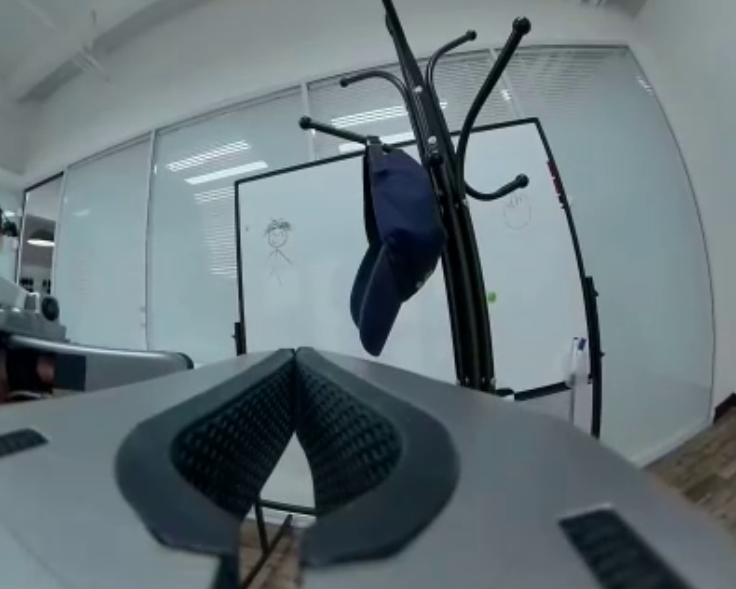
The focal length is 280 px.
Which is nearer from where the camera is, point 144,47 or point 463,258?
point 463,258

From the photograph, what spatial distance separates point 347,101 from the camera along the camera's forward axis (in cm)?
123.5

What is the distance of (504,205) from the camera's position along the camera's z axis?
0.871 m

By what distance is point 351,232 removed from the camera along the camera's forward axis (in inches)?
36.44

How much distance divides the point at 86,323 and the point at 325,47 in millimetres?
2422

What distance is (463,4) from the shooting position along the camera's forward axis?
1.142 m

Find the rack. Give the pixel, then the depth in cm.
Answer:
(455, 213), 37.9 cm

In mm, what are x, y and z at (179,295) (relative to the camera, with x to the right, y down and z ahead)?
(-985, 52, 1305)

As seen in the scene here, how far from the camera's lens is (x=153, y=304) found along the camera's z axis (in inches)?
51.90

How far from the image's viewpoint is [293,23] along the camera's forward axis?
1202 mm

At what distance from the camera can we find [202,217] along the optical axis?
1.283 meters

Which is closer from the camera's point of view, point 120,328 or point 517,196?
point 517,196

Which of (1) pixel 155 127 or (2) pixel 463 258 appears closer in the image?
(2) pixel 463 258

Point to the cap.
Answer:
(395,237)

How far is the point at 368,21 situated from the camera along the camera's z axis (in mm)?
1186

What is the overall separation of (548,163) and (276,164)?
46.83 inches

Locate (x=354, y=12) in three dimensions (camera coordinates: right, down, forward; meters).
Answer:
(0.023, -1.688, 1.183)

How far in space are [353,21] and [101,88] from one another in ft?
7.360

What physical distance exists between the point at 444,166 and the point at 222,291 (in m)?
1.246
